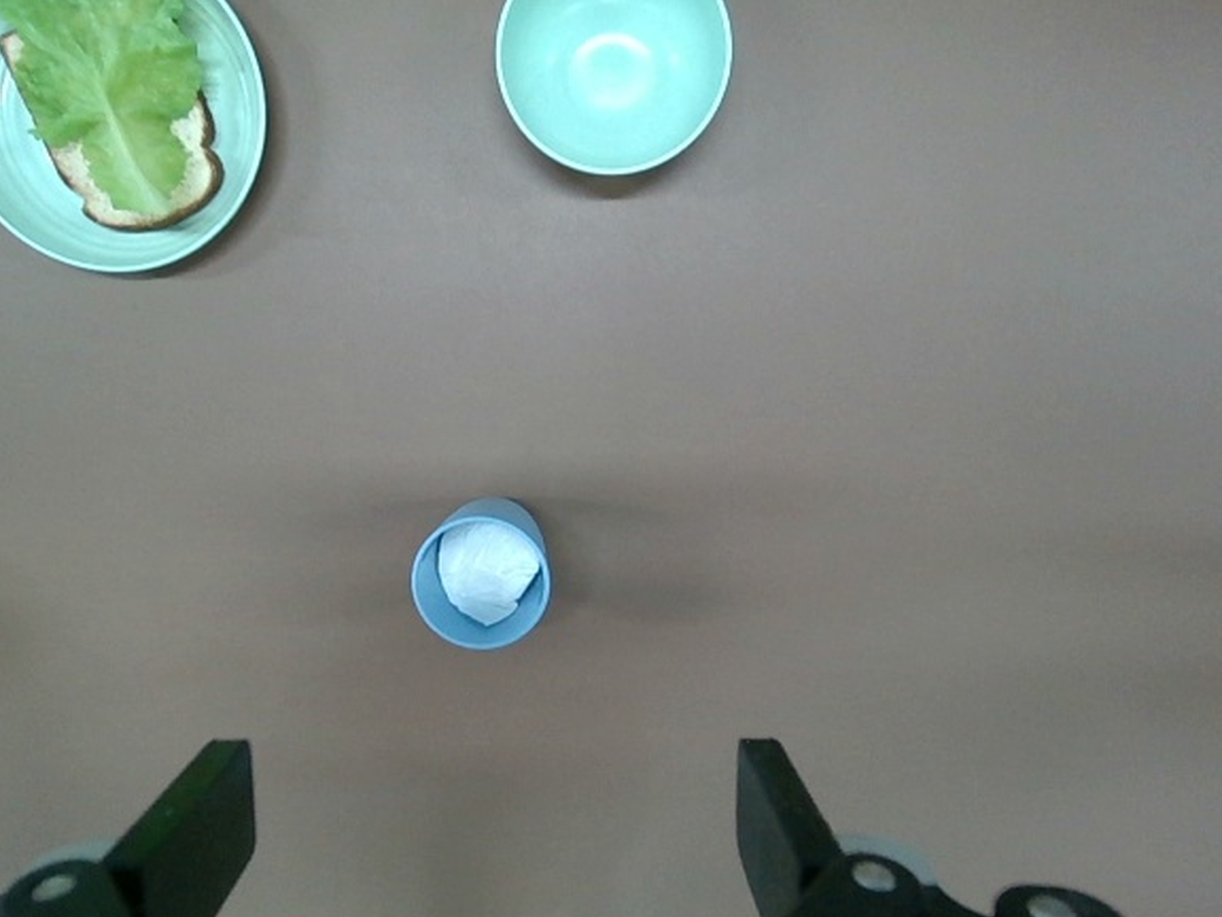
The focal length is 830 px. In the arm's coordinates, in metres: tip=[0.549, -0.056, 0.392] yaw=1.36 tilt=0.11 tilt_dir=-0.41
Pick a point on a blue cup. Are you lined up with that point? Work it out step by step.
Blue cup: pixel (438, 608)
Going straight down, the gripper lands at: (547, 425)
Error right in the picture ~ -0.069 m
Error up in the picture ~ -0.104 m
Picture right, in the arm's axes = (cos(yaw), sin(yaw)) = (cos(1.36), sin(1.36)) = (0.209, 0.978)
Picture up, in the arm's axes = (-sin(yaw), cos(yaw)) = (-0.978, 0.209)
Move = error right * picture right + error up * picture up = -0.069 * (0.209, 0.978) + (-0.104) * (-0.978, 0.209) = (0.087, -0.089) m
Target = tip + move = (0.549, -0.056) + (0.087, -0.089) = (0.636, -0.145) m
Length of the move = sqrt(0.087**2 + (-0.089)**2) = 0.124 m
Lined up (within 0.02 m)? 0.124 >= 0.02, so no
